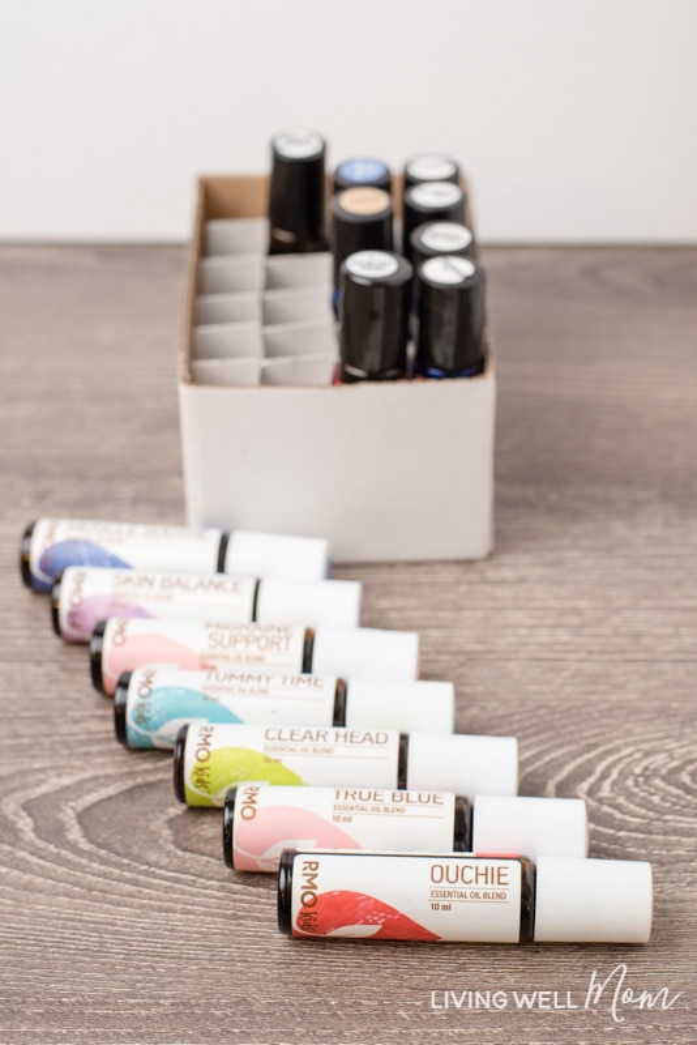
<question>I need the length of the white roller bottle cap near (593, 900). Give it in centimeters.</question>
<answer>Approx. 2.8 cm.</answer>
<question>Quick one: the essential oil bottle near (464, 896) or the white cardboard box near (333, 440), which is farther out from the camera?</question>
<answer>The white cardboard box.</answer>
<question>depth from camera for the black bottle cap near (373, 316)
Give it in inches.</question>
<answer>Approx. 21.6 in.</answer>
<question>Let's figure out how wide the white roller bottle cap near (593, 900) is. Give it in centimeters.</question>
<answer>Approx. 1.9 cm.</answer>
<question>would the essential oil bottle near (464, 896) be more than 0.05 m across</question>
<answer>No.</answer>
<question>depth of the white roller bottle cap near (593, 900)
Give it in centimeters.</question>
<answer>Approx. 48.5 cm.</answer>
